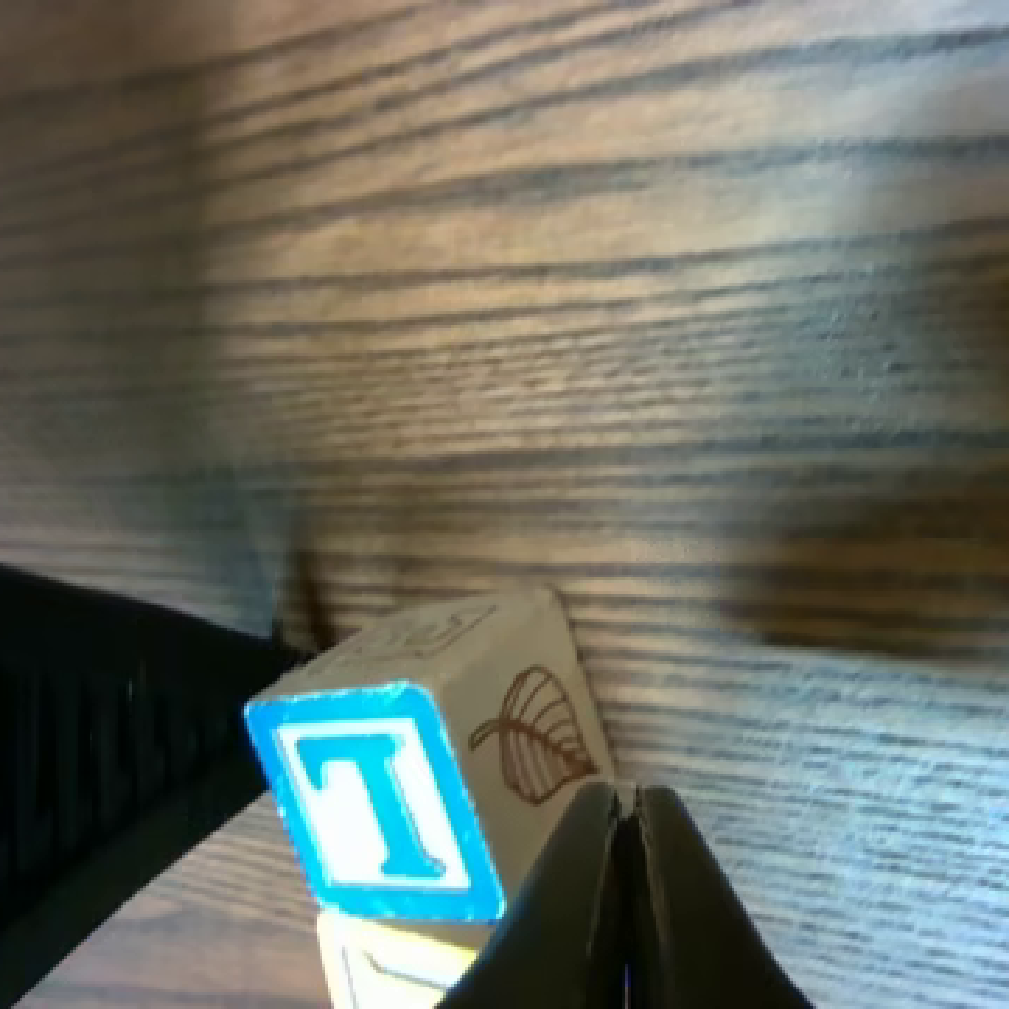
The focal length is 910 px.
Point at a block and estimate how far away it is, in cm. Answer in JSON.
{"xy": [427, 738], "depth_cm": 9.9}
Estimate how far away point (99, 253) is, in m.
0.144
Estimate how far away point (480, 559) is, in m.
0.129
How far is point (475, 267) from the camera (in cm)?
11.7
